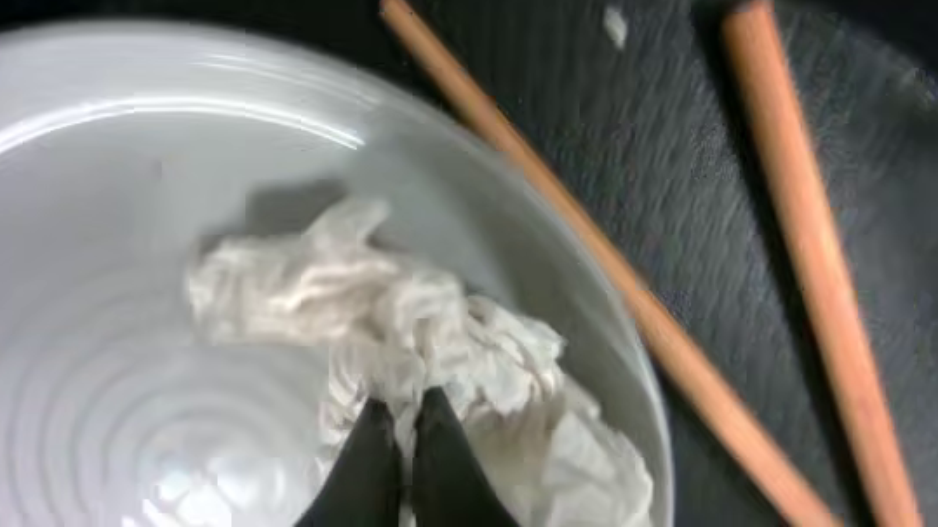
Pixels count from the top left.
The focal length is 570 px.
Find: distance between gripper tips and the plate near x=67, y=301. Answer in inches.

2.9

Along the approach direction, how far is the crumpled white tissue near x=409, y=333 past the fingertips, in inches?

0.5

